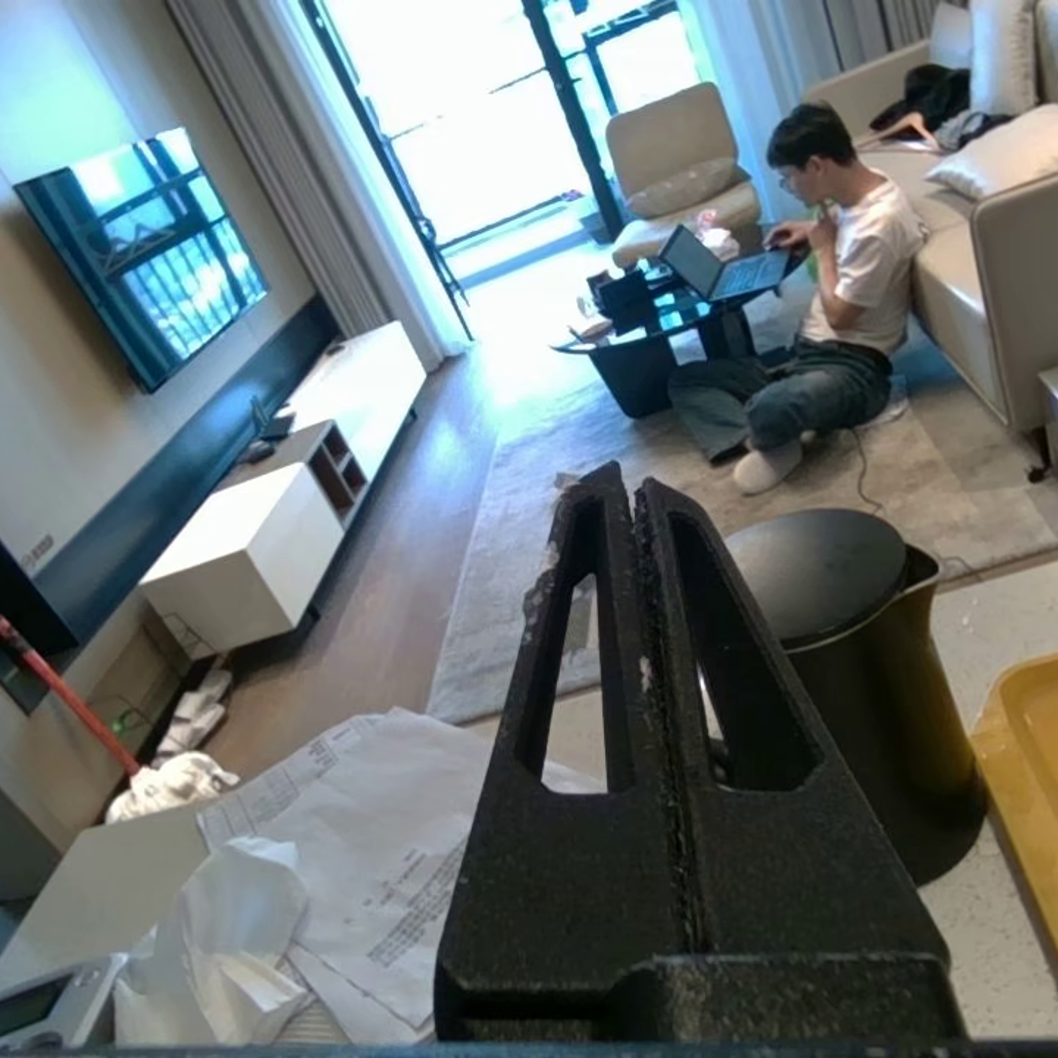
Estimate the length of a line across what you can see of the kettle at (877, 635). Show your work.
True span ≈ 20.5 cm
Opposite edges: (807, 510), (981, 821)
Span in pixels = √((981 - 807)² + (821 - 510)²) = 356 px
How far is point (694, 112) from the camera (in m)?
3.988
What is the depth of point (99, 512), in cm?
288.9
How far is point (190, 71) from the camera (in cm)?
416.9
